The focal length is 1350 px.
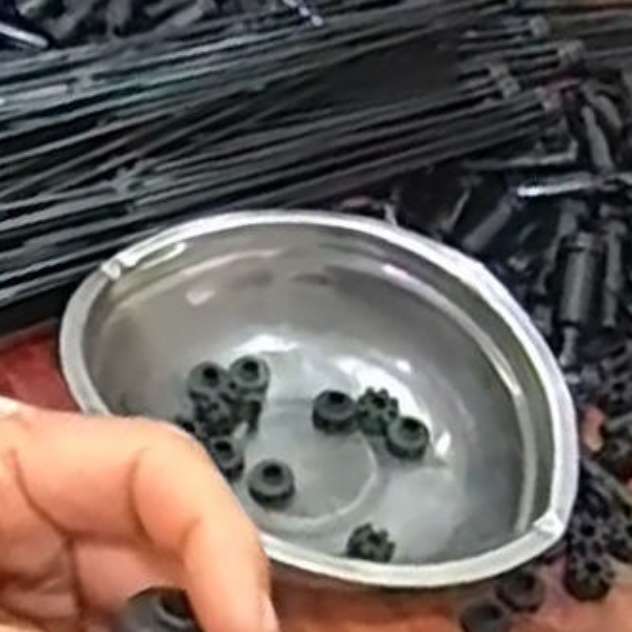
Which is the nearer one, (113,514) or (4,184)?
(113,514)

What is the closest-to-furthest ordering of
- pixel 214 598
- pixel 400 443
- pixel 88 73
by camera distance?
pixel 214 598, pixel 400 443, pixel 88 73

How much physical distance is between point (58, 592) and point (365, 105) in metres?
0.460

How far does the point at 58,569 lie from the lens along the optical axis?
27.4 centimetres

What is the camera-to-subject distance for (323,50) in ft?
2.293

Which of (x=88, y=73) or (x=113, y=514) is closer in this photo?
(x=113, y=514)

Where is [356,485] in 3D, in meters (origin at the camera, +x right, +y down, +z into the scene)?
(0.017, 0.074, 0.595)

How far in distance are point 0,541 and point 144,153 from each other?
421 mm

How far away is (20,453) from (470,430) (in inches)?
15.09

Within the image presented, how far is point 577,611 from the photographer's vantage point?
55.9 cm

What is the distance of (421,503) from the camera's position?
59.2 cm

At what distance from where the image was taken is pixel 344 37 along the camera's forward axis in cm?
70.4

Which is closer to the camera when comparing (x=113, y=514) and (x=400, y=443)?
(x=113, y=514)

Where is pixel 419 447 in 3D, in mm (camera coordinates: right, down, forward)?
(46, 59, 608)

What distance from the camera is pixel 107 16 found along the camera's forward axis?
795mm

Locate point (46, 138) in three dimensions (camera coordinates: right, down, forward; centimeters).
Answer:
(-13.2, -8.7, 65.8)

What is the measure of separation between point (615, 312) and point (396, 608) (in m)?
0.207

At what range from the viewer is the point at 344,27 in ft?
2.316

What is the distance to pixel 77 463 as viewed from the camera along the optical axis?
0.829 feet

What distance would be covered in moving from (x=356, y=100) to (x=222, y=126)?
7.3 cm

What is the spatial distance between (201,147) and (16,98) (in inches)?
3.75

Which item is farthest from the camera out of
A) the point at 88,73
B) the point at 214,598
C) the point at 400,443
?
the point at 88,73

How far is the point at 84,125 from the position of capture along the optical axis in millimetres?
664
